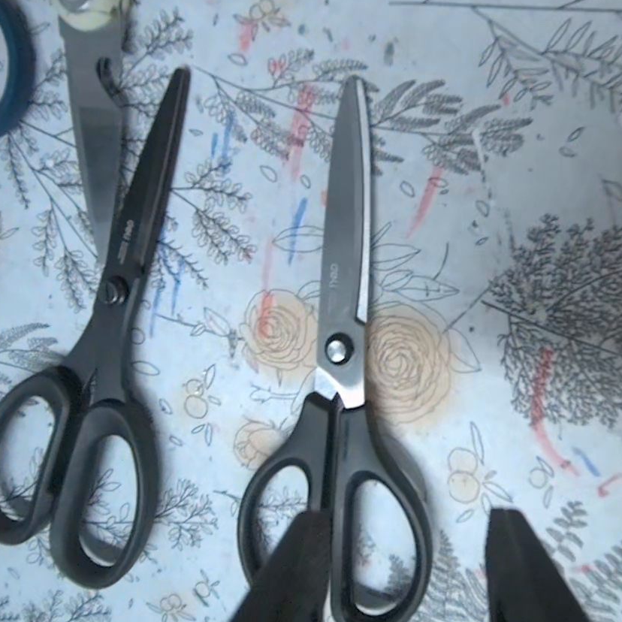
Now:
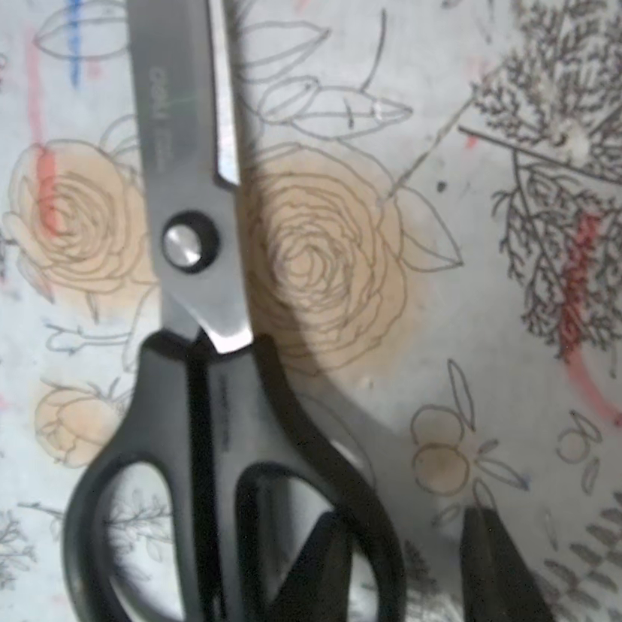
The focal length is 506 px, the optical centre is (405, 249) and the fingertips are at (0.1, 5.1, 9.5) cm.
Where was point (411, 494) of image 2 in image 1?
[445, 500]
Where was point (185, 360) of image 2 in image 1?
[328, 409]
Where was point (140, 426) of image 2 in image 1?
[297, 443]
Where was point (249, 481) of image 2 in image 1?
[355, 480]
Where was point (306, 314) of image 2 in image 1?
[395, 390]
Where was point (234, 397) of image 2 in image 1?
[352, 433]
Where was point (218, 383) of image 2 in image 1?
[344, 424]
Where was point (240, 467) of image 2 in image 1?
[350, 472]
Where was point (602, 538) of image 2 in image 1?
[555, 536]
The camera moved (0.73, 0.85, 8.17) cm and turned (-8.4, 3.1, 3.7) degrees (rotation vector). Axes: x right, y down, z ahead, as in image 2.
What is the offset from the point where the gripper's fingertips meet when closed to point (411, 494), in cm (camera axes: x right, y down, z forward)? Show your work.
In image 1: (445, 500)
Lens distortion: small, but non-square pixels can throw off triangulation
Estimated depth: about 9.6 cm
Right of the camera: about 0.1 cm
Down from the camera: about 4.3 cm
Offset = (right, down, depth) - fingertips = (0.1, 4.3, 9.6) - (0.1, 5.1, 9.5) = (0.0, -0.8, 0.1) cm
Between the fingers? yes
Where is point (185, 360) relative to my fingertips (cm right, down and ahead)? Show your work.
In image 1: (328, 409)
Lens distortion: small
With the camera's turn undone = (328, 409) rotated by (8.4, -3.1, -3.7) degrees = (311, 337)
Parallax in x = 311 - 185 = 126 px
Pixels from centre = 311 - 405 = -94 px
Depth = (focal length * move right - pixels from centre * move ahead) / parallax = (506 * 0.73 - (-94) * 8.17) / 126 = (369.38 - (-767.98)) / 126 = 1137.36 / 126 = 9.0 cm
Right of the camera = (x - centre x) * depth / focal length = (185 - 405) * 9.0 / 506 = -3.9 cm
Down from the camera = (y - centre y) * depth / focal length = (360 - 249) * 9.0 / 506 = 2.0 cm
Offset = (right, down, depth) - fingertips = (-3.9, 2.0, 9.0) - (0.1, 5.1, 9.5) = (-4.0, -3.1, -0.5) cm
Between the fingers? no
